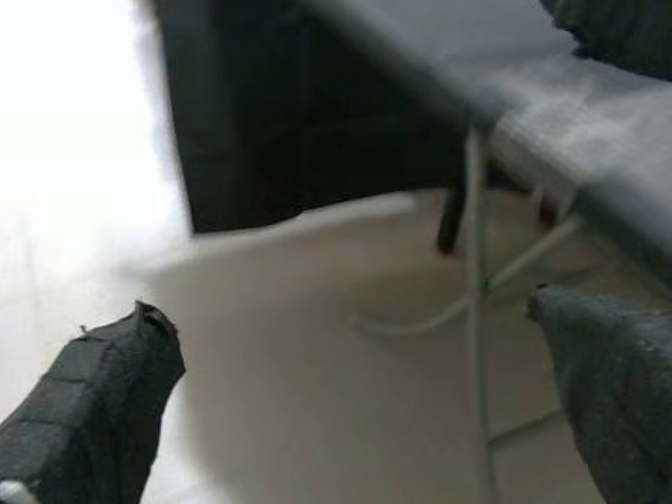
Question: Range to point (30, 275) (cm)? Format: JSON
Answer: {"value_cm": 109.9}

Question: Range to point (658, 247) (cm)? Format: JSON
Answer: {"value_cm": 28.5}

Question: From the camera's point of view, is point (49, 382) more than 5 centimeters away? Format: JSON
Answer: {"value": true}

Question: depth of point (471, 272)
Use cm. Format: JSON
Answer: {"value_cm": 62.8}

